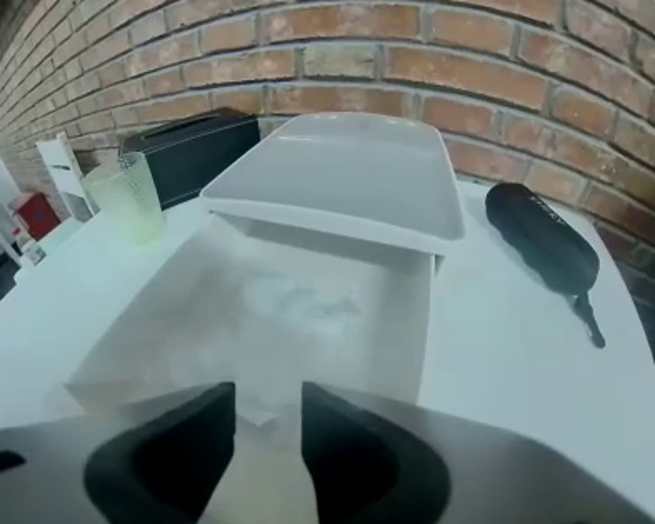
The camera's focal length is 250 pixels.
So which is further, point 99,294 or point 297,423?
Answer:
Point 99,294.
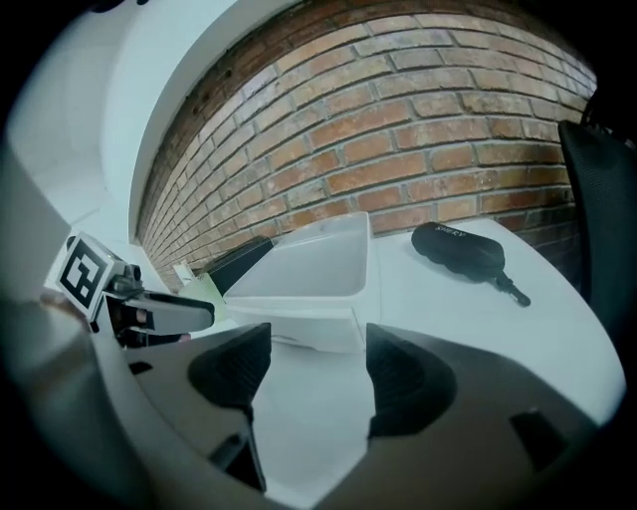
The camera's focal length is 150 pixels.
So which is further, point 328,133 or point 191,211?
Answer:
Point 191,211.
